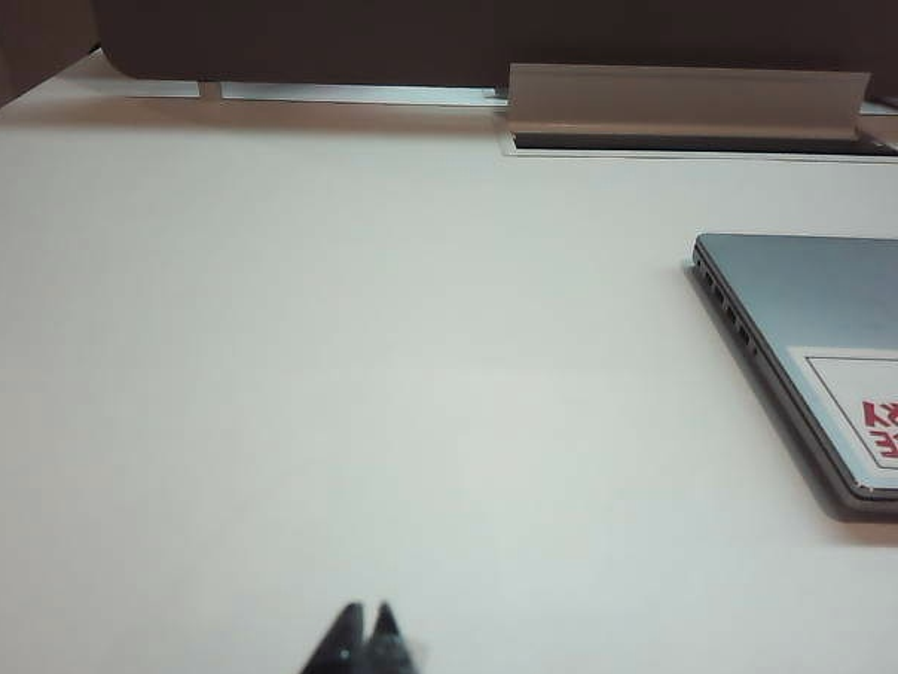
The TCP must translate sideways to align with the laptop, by 8.4 in right.
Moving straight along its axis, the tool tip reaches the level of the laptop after 11.1 in.
